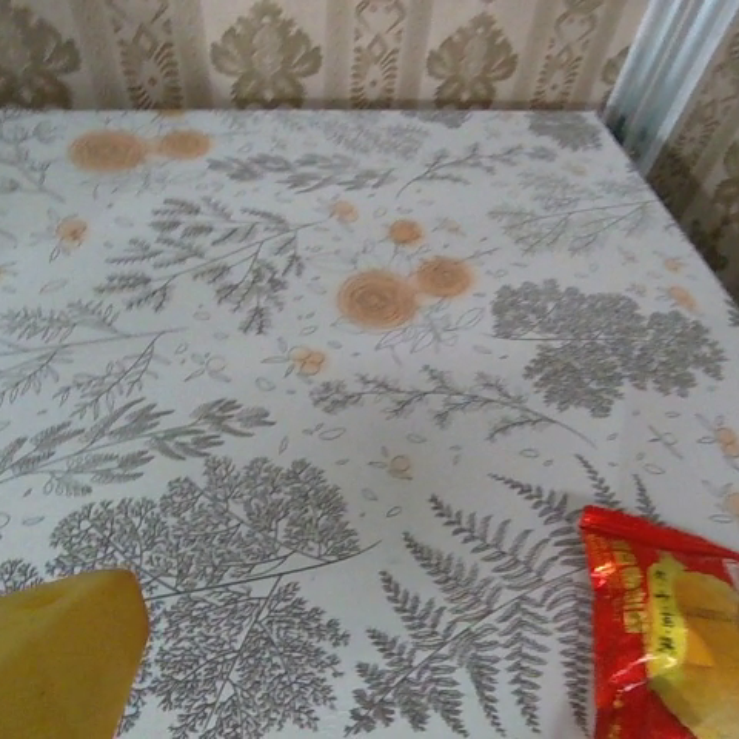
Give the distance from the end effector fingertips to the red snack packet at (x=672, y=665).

148 millimetres

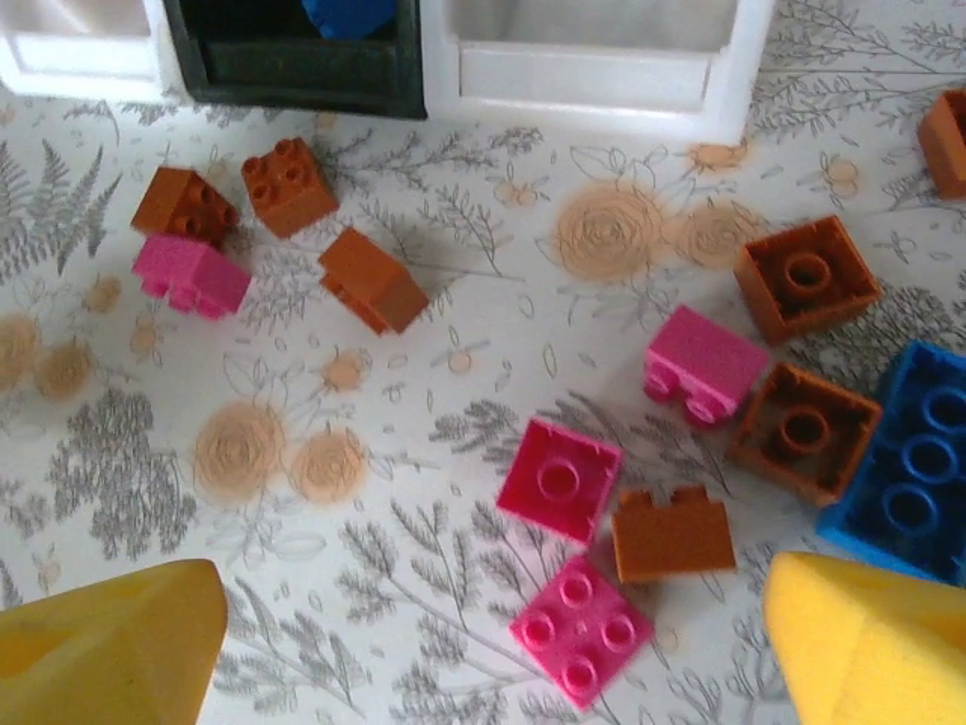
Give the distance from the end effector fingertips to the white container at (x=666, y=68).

187 millimetres

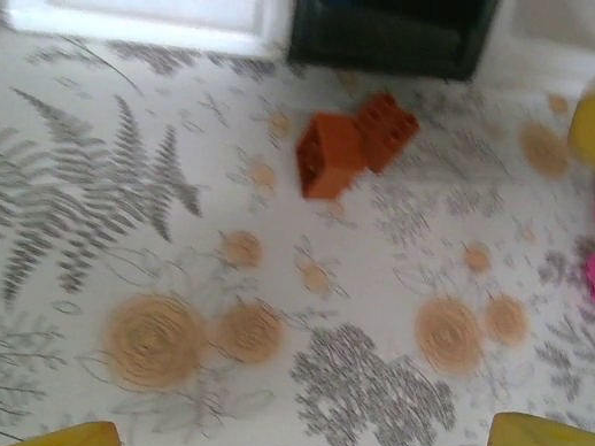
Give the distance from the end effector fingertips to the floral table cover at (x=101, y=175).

160 millimetres

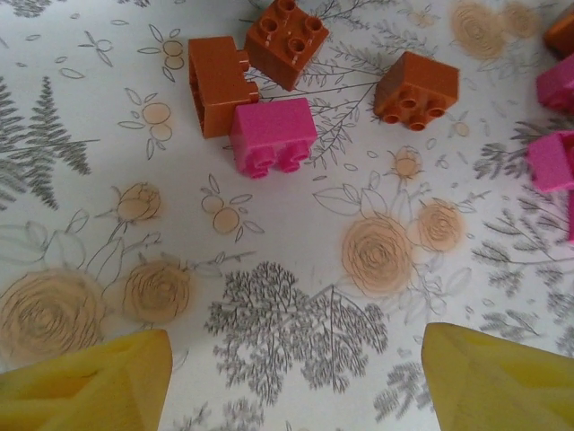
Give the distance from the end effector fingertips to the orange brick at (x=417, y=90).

138 millimetres

